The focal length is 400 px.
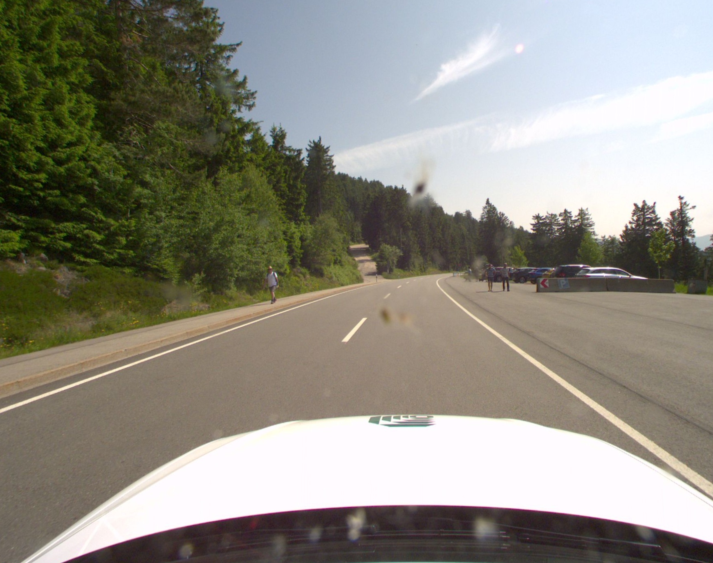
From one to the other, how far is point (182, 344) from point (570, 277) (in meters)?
25.8

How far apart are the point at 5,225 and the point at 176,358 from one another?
1037 centimetres

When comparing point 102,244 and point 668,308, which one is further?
point 102,244

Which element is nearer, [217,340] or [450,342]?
[450,342]

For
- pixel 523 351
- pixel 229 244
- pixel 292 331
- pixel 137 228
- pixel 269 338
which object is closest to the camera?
pixel 523 351

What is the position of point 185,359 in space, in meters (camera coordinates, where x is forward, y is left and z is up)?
(7.40, 2.95, -1.34)

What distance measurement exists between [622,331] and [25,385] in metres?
10.8

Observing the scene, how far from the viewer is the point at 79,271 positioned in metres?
14.8

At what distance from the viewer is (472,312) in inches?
514

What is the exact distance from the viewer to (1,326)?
10070 mm

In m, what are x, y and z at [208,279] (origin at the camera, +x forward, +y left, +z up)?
(19.45, 6.84, 0.15)

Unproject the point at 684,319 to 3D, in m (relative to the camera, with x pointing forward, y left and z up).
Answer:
(9.82, -8.80, -1.02)

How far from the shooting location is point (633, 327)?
29.1ft

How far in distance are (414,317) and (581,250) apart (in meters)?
30.1

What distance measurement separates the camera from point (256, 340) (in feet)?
30.1

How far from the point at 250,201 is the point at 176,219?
7.86 meters

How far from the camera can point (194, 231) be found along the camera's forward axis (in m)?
21.8

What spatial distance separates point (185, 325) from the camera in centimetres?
1139

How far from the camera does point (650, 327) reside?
29.1 ft

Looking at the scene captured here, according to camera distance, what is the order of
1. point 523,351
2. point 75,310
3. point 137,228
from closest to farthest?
point 523,351
point 75,310
point 137,228

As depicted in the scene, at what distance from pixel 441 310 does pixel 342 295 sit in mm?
11020

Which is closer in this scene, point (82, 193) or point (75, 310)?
point (75, 310)

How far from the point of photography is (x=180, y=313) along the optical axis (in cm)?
1429
